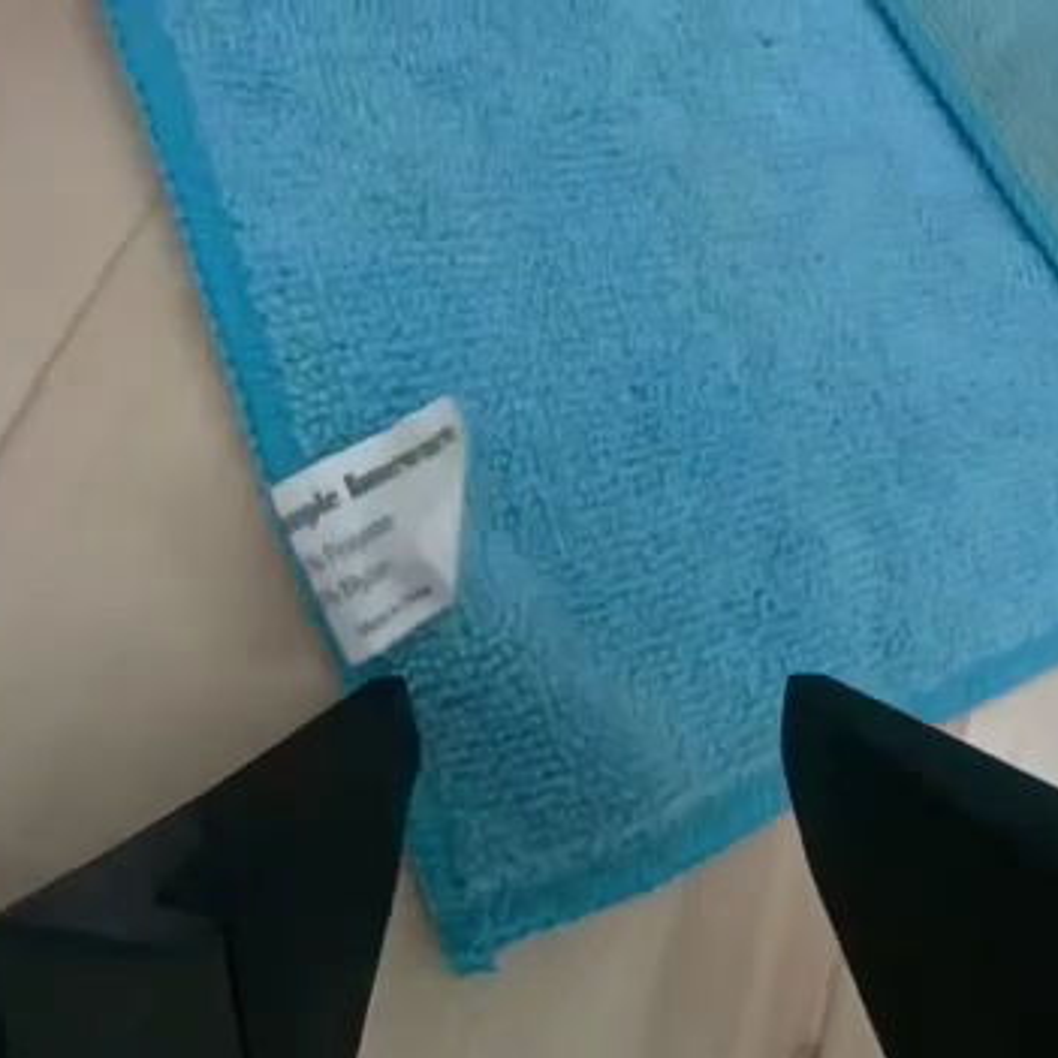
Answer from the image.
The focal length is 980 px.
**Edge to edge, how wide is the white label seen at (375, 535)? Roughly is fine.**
0.02 metres

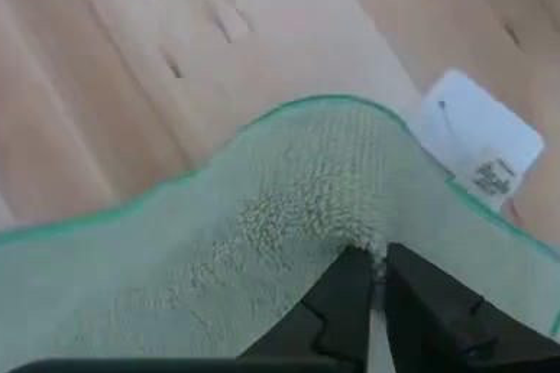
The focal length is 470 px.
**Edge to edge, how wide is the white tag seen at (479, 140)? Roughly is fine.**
0.04 metres

